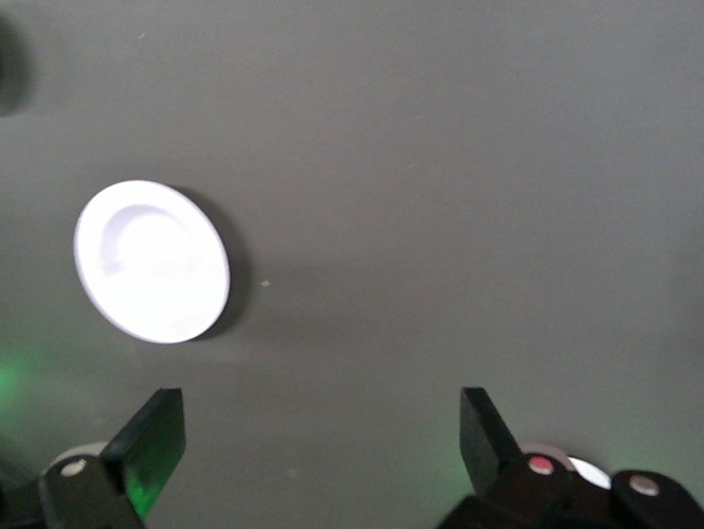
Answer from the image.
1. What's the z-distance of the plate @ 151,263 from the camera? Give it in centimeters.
63.2
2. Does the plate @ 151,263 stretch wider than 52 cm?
No.
